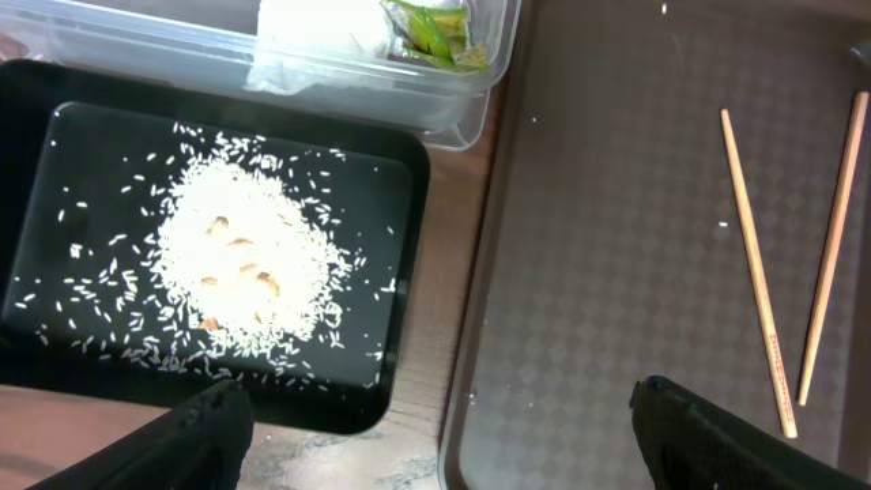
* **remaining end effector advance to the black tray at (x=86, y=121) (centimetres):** 23.6
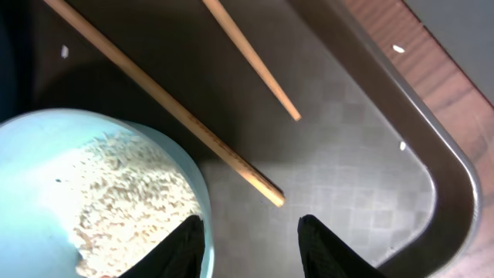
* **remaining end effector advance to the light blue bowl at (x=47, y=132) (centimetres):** 3.7
